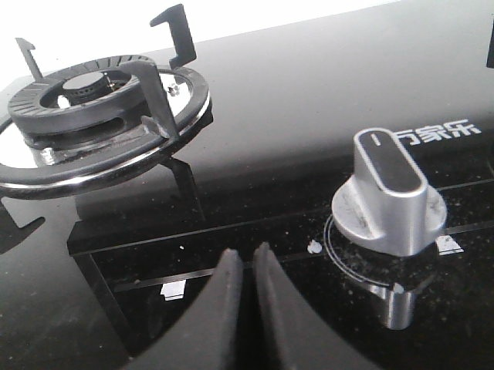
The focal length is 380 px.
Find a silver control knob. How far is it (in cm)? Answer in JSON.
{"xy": [388, 210], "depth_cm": 12.7}
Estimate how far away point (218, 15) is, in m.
0.56
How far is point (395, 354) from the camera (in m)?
0.12
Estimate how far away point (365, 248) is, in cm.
15.4
